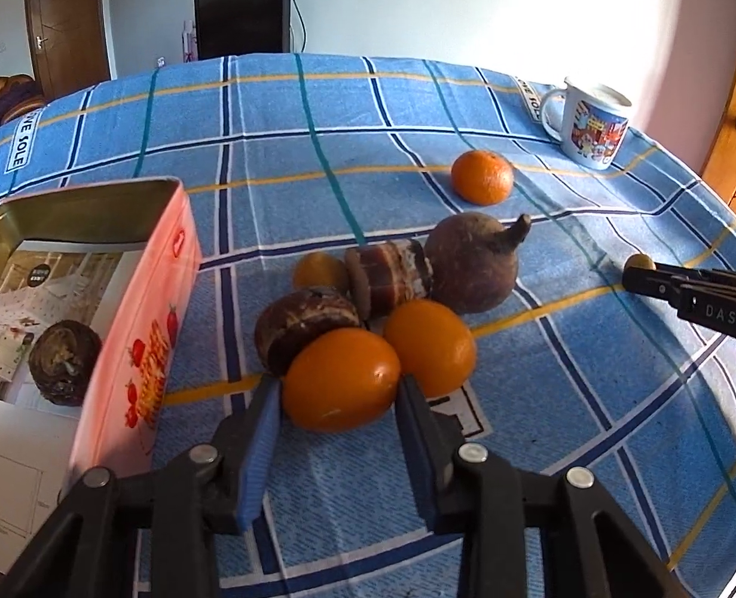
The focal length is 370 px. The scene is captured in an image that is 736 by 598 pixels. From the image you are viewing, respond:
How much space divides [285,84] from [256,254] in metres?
0.228

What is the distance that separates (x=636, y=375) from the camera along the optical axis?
16.1cm

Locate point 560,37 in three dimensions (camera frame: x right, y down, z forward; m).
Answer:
(0.616, -0.790, 0.795)

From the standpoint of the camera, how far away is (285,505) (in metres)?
0.107

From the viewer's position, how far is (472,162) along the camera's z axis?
24.0 cm

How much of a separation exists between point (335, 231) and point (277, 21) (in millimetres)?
1497

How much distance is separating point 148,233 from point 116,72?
442.0 centimetres

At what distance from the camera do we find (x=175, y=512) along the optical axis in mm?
54

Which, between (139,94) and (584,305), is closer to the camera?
(584,305)

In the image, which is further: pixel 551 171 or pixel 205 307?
pixel 551 171

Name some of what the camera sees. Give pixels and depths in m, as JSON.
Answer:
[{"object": "open pink tin", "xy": [134, 338], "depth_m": 0.105}, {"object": "orange fruit", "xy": [341, 380], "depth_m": 0.111}, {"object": "brown root", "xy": [475, 263], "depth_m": 0.153}, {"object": "mandarin", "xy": [483, 176], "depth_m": 0.238}]

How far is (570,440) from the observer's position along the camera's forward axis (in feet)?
0.443

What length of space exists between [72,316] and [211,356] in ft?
0.284

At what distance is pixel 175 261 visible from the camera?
0.144 meters

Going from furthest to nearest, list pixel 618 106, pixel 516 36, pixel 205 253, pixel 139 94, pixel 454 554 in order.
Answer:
pixel 516 36 → pixel 618 106 → pixel 139 94 → pixel 205 253 → pixel 454 554

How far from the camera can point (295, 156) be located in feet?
0.901

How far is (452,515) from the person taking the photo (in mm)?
64

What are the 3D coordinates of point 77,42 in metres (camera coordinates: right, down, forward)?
(-2.987, -2.725, 2.171)
